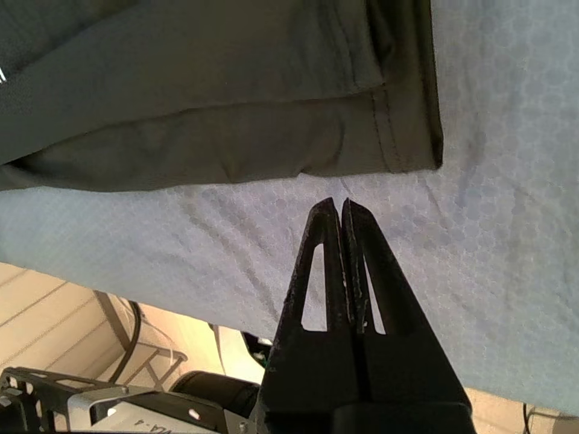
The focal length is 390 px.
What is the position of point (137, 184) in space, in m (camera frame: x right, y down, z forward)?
(-0.101, -0.022, 0.263)

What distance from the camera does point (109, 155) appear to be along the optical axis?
26.8cm

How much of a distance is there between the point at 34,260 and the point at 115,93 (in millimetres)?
313

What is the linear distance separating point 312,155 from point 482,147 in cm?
7.6

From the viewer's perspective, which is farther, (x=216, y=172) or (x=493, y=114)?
(x=216, y=172)

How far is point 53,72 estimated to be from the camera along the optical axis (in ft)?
0.828

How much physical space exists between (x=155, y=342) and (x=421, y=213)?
5.536ft

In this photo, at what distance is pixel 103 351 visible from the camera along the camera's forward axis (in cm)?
170.1

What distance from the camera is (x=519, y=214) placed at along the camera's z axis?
0.565ft

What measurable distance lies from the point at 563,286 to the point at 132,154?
0.842 feet

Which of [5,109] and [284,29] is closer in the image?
[284,29]

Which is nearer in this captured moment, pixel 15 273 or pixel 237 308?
pixel 237 308

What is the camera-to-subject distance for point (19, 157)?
31.0 cm

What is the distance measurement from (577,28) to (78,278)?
47.6 cm

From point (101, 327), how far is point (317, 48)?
181.3 centimetres

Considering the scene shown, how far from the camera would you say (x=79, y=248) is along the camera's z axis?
38.5 centimetres

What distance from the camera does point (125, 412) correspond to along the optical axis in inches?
20.70

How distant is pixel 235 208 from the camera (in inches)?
9.95

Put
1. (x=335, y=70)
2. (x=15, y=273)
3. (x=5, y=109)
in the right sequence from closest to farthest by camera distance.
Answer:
(x=335, y=70) < (x=5, y=109) < (x=15, y=273)

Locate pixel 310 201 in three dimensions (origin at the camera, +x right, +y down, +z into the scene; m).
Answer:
(0.013, -0.009, 0.224)

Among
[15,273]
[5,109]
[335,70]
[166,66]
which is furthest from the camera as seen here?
[15,273]

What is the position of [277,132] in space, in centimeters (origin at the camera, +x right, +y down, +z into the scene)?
(-0.5, -4.2, 19.3)

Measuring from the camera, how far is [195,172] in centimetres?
23.4
